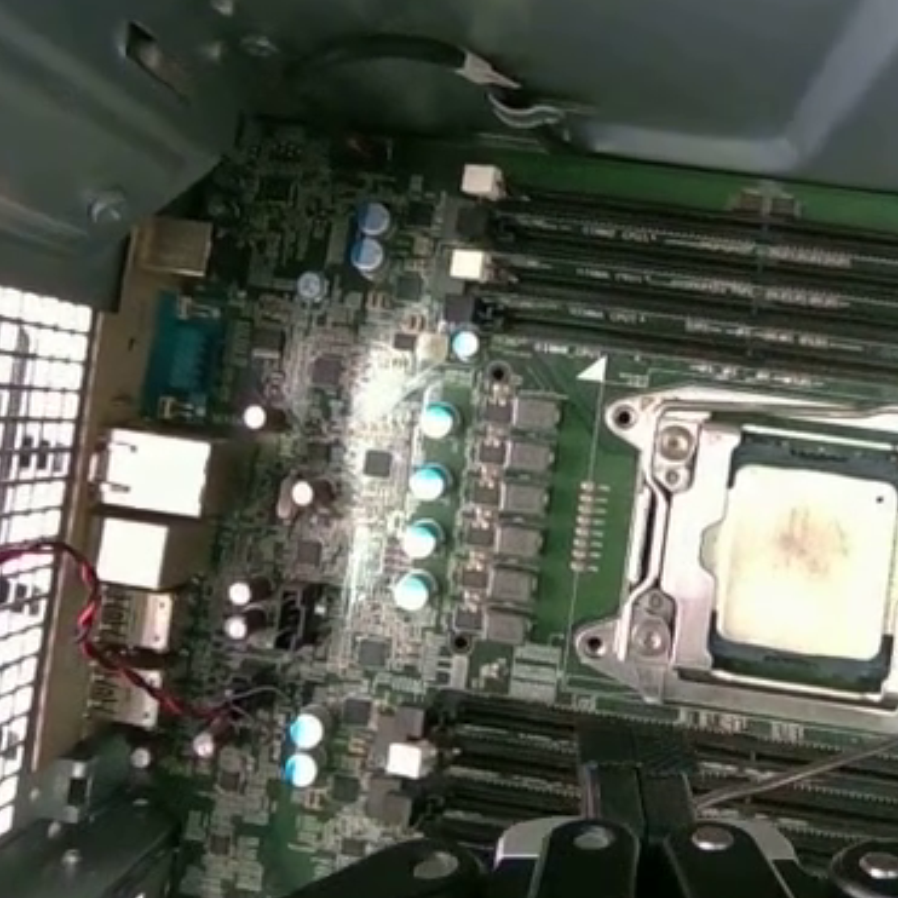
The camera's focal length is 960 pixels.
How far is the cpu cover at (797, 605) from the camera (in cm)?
22.8
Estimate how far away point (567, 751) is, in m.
0.225
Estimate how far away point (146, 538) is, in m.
0.210
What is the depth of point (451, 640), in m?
0.233
